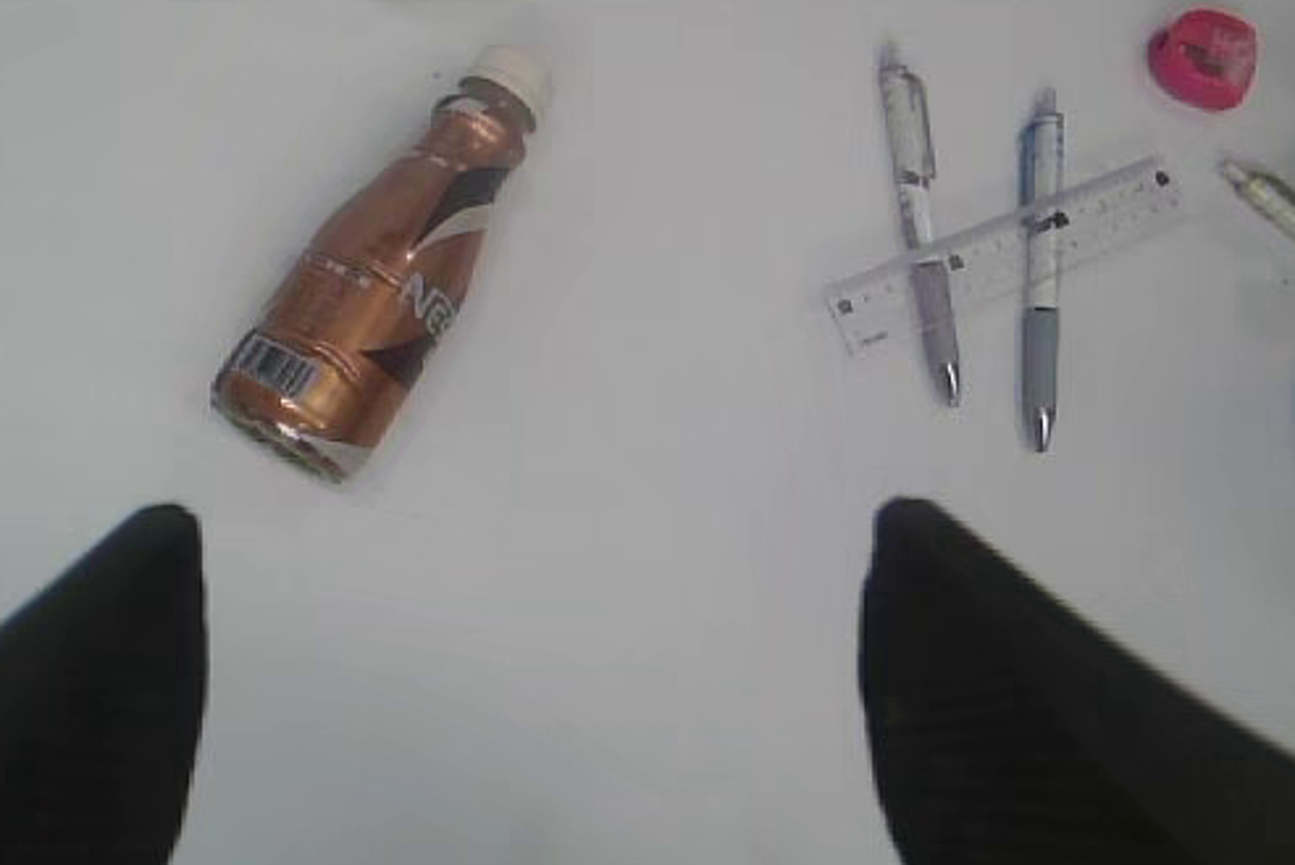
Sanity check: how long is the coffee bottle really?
16.0 centimeters.
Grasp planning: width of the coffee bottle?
5.3 centimeters.
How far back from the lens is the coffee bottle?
42.0 centimeters.
